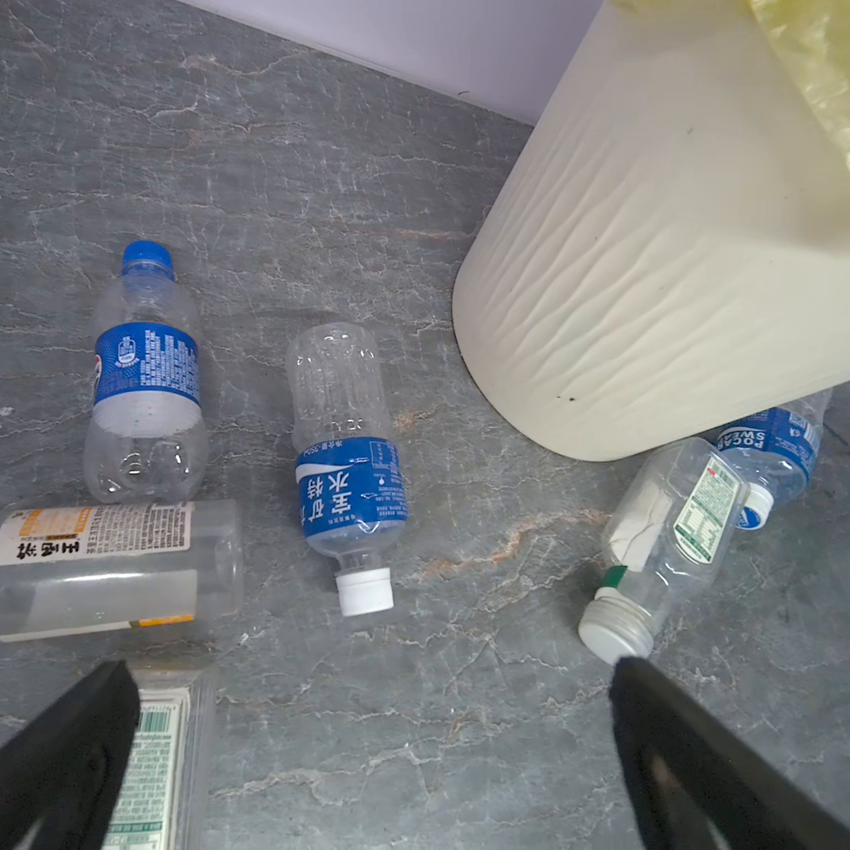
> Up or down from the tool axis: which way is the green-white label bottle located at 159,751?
It's down in the gripper's frame.
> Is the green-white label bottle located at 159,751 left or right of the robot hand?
Left, judging by the image.
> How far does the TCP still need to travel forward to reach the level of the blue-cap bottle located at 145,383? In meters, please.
0.178 meters from the fingertips.
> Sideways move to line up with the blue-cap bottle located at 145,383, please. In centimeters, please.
Best guess: 11.4 centimeters left.
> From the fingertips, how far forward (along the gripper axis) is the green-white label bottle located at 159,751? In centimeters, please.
About 9.0 centimeters.
